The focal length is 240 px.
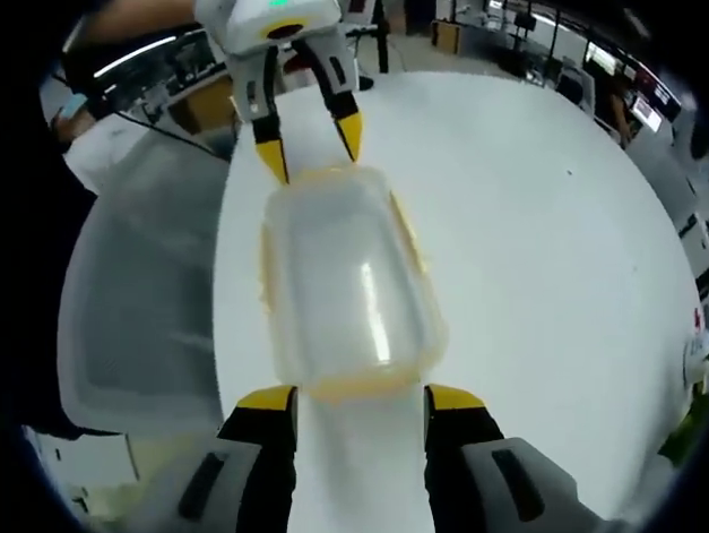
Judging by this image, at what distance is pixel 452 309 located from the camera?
210mm

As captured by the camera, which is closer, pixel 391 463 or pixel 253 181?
pixel 391 463

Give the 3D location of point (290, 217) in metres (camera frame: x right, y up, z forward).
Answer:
(-0.076, 0.058, 0.272)

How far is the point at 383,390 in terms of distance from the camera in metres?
0.19

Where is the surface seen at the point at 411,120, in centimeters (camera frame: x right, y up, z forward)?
(9.9, 26.2, 36.3)

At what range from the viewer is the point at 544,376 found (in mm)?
163

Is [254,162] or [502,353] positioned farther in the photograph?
[254,162]

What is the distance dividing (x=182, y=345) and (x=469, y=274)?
0.32 meters

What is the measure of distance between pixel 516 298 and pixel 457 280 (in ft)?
0.23

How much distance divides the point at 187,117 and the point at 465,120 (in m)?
2.20

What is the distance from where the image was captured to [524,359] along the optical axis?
0.578ft

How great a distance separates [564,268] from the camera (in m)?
0.21

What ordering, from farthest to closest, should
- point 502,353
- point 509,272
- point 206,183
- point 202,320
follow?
point 206,183, point 202,320, point 509,272, point 502,353

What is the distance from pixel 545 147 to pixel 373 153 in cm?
35.5

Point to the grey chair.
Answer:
[141, 302]

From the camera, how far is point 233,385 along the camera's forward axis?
0.659ft

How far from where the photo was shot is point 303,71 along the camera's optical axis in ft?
4.62

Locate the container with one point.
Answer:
[349, 284]

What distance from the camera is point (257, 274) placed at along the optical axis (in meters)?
0.25
